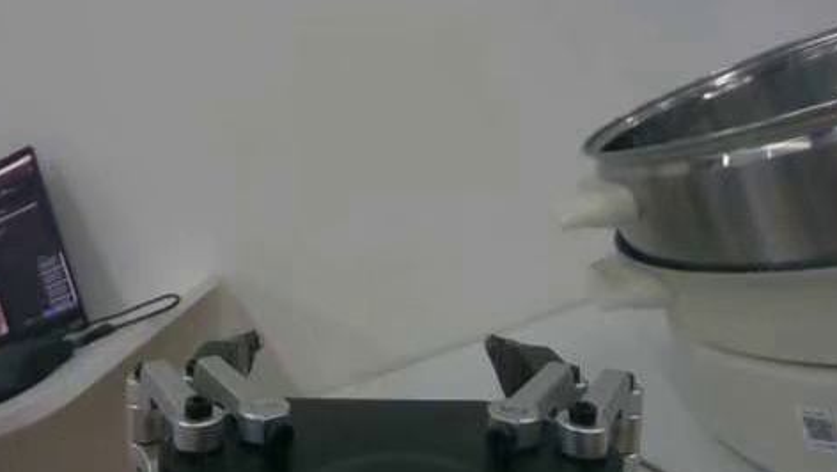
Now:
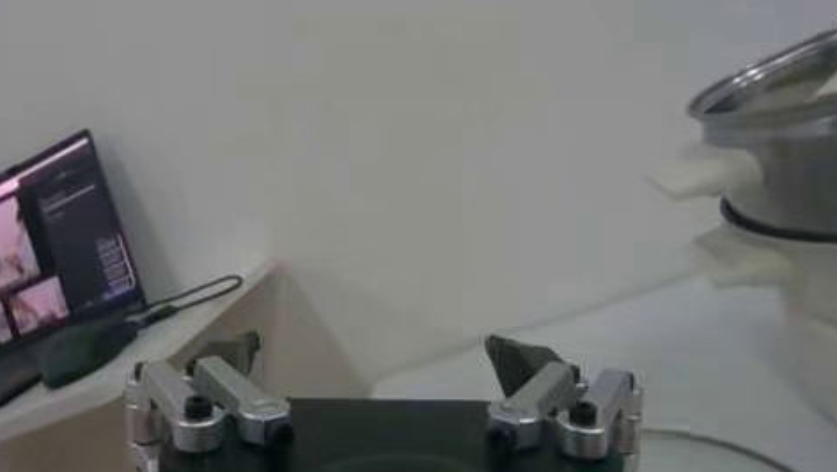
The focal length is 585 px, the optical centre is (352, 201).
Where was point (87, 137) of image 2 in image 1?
[30, 154]
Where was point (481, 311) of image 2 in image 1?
[412, 329]
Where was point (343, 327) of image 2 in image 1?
[283, 344]
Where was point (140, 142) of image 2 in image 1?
[84, 161]
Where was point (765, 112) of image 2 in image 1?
[644, 152]
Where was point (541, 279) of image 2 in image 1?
[472, 297]
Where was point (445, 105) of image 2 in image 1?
[382, 131]
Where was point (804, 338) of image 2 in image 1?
[682, 355]
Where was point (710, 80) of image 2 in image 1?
[624, 113]
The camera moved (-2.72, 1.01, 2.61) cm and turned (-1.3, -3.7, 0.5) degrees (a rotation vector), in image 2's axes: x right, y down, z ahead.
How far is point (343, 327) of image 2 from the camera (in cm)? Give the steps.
Same point in image 1: (283, 344)
Lens distortion: small
Without the rotation = (283, 344) rotated by (1.3, 3.7, -0.5) degrees = (323, 330)
Shift in x = 323 − 343 = -20 px
Pixels from centre = 323 − 352 = -29 px
Depth = (focal length × move right − pixels from centre × move ahead) ÷ shift = (585 × (-2.72) − (-29) × 2.61) ÷ (-20) = (-1591.2 − (-75.69)) ÷ (-20) = -1515.51 ÷ (-20) = 75.8 cm
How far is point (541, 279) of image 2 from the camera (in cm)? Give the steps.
Same point in image 1: (472, 297)
Lens distortion: small
Without the rotation = (472, 297) rotated by (1.3, 3.7, -0.5) degrees = (512, 284)
Shift in x = 512 − 541 = -29 px
Pixels from centre = 512 − 352 = 160 px
Depth = (focal length × move right − pixels from centre × move ahead) ÷ shift = (585 × (-2.72) − 160 × 2.61) ÷ (-29) = (-1591.2 − 417.6) ÷ (-29) = -2008.8 ÷ (-29) = 69.3 cm
